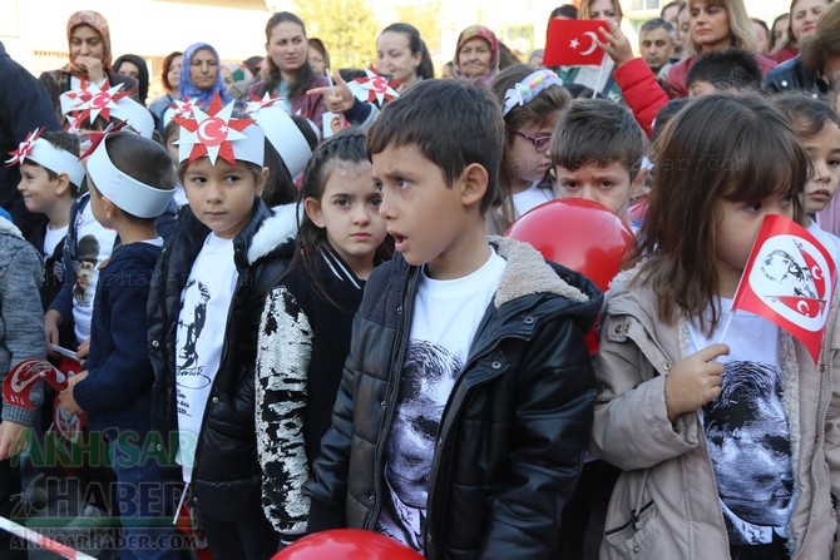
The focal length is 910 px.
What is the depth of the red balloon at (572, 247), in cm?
256.6
